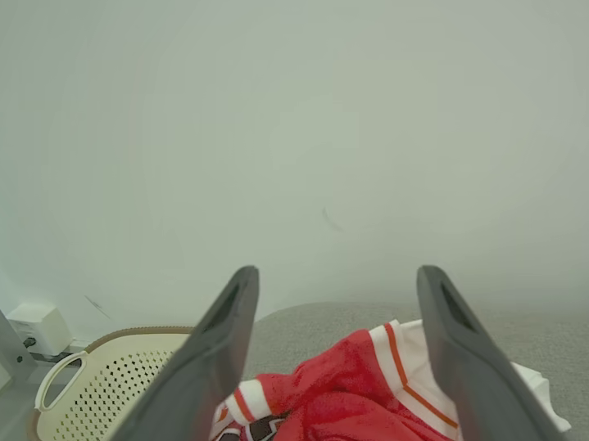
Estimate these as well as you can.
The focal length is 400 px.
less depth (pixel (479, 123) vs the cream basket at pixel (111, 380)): Pixel (479, 123)
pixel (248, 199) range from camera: 0.51 m
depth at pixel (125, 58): 0.48 m
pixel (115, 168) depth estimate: 0.55 m
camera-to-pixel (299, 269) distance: 0.54 m
